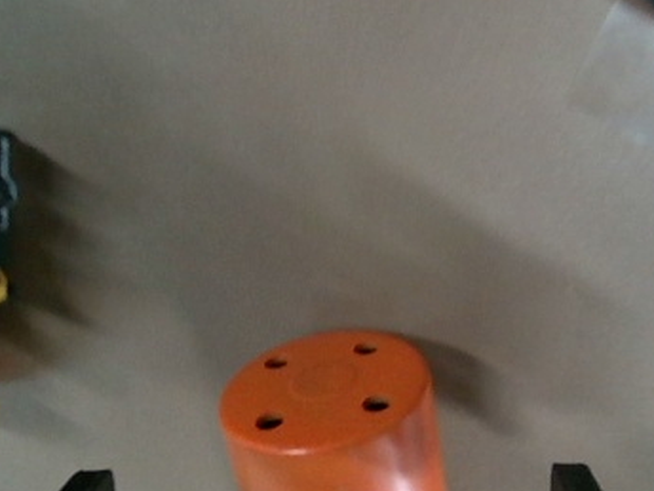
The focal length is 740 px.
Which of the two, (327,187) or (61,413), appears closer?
(327,187)

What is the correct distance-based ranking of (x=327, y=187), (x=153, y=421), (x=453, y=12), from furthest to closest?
(x=153, y=421) → (x=327, y=187) → (x=453, y=12)

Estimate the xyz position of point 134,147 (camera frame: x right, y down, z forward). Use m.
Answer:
(-0.043, -0.022, 0.168)

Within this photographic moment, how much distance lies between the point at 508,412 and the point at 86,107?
12.0 centimetres

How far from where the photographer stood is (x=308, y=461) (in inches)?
5.65

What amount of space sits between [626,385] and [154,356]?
115 mm

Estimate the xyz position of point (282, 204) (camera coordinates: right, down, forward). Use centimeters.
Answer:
(-1.0, -0.9, 16.6)

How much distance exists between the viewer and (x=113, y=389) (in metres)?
0.197

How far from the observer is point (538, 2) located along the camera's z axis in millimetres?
137

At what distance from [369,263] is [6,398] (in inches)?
4.30

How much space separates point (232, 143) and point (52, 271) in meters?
0.060

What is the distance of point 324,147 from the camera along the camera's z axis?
15.8cm

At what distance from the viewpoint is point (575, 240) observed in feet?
0.509

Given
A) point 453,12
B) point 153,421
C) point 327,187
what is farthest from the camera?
point 153,421

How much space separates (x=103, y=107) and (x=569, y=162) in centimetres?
10.2

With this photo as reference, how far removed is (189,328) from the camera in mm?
185

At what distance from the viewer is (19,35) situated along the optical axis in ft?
0.532

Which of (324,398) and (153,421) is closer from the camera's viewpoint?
(324,398)

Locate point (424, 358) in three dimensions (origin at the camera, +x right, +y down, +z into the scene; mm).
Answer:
(23, 27, 176)

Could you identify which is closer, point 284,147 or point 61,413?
point 284,147

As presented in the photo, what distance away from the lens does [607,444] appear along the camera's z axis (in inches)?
6.85

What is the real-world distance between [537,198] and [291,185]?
0.053m

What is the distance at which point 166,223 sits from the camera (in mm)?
174
